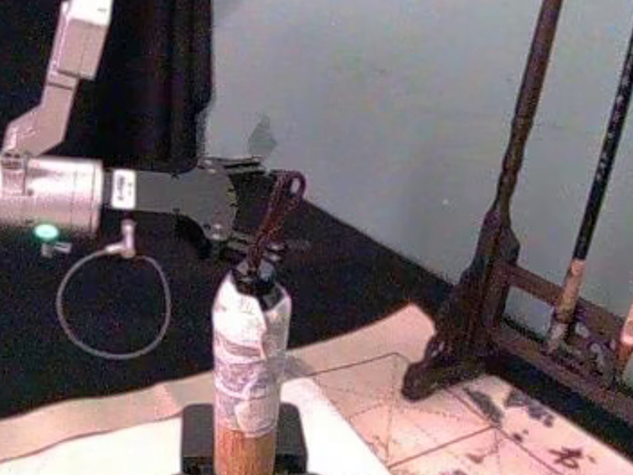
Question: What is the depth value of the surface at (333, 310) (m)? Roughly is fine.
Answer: 0.66

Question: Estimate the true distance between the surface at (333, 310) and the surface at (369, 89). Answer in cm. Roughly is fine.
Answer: 27

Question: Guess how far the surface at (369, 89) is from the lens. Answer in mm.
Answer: 795

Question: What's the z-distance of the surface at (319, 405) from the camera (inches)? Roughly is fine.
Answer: 20

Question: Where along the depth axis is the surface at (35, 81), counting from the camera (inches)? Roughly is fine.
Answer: 39

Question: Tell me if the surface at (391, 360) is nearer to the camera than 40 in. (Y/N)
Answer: Y

